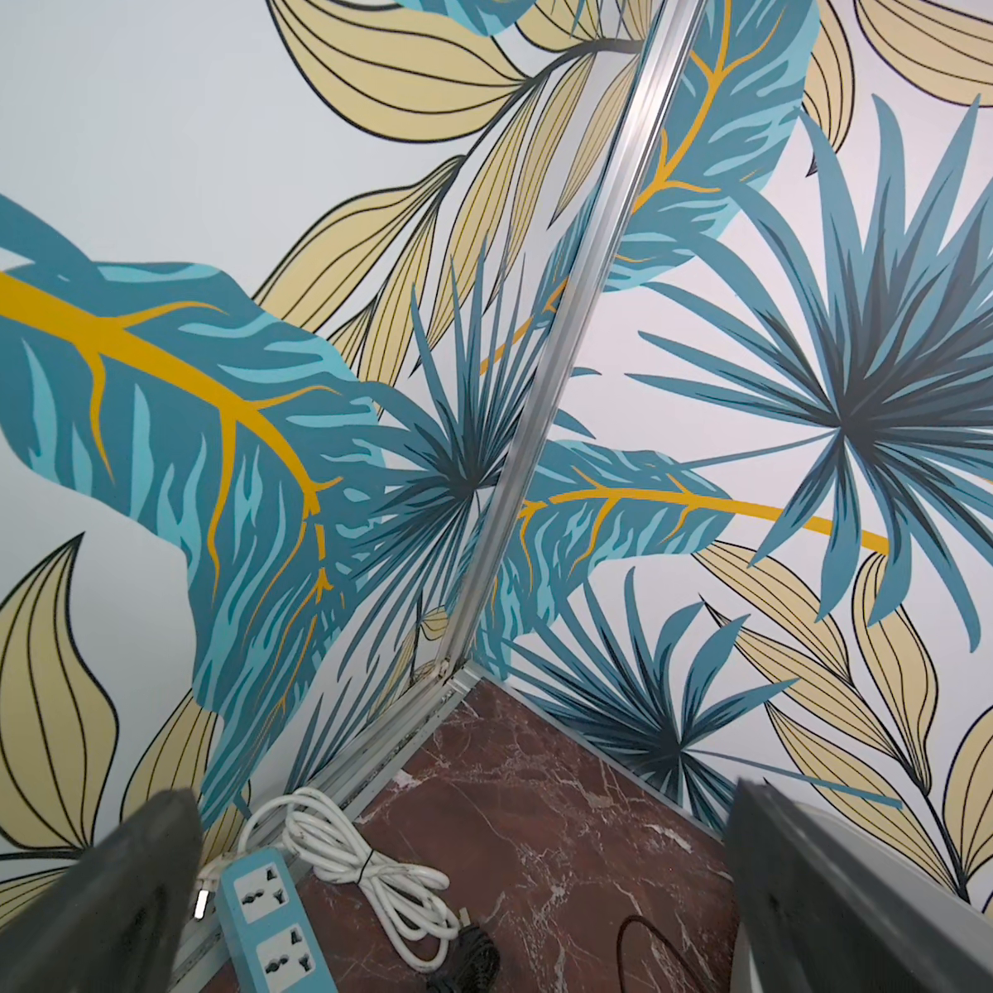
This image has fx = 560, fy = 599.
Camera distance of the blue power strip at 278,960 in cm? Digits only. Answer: 40.2
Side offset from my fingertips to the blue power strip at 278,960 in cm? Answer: 13.2 left
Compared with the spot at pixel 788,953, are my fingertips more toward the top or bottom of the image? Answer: top
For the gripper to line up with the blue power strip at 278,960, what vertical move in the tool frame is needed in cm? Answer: 37.6 down
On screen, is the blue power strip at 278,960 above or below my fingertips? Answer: below
